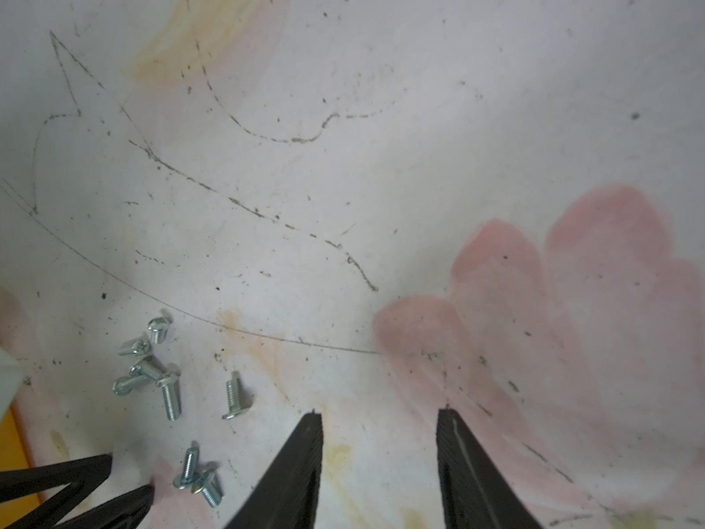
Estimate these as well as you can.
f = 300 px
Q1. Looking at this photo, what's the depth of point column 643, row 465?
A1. 9.0 cm

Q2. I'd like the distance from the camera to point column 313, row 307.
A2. 13.5 cm

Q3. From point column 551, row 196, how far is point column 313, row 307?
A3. 10.1 cm

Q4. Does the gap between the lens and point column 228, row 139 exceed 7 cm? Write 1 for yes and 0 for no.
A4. 1

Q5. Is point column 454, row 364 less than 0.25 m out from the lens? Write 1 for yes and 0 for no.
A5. 1

